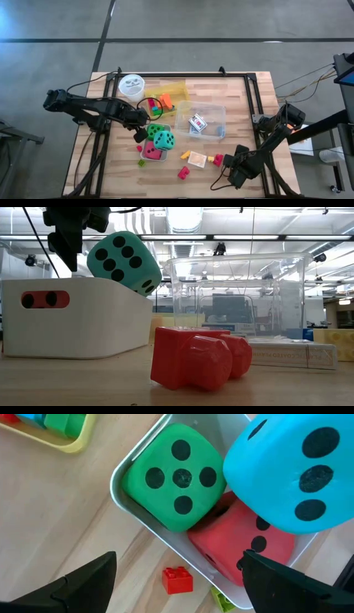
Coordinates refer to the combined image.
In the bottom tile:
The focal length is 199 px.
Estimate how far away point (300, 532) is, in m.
0.14
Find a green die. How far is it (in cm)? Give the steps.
Position in the image: (176, 477)
Edge pixels: (149, 511), (209, 443)
Size in the image = sqrt((209 - 149)^2 + (511 - 443)^2) = 91 px
True size ≈ 7.9 cm
Depth = focal length * true size / size in the image = 199 * 7.9 / 91 = 17.3 cm
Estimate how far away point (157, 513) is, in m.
0.17
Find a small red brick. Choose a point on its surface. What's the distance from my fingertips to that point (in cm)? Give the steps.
Where the fingertips would meet: pixel (177, 558), depth ≈ 11.0 cm
Small red brick: pixel (177, 580), depth ≈ 23.8 cm
Forward = object depth - fingertip depth = 23.8 - 11.0 = 12.8 cm
Right of the fingertips ≈ 1.2 cm
Down from the fingertips ≈ 4.8 cm
Straight-line distance = sqrt(forward^2 + right^2 + down^2) = sqrt(12.8^2 + 1.2^2 + 4.8^2) = 13.7 cm
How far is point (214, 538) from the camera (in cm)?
19.3
